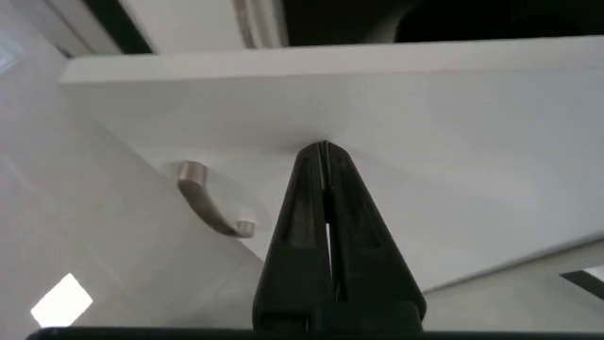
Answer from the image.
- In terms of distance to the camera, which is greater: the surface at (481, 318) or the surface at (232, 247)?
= surface at (232, 247)
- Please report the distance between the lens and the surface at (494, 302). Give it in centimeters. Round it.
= 75
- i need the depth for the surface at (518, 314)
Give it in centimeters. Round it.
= 73
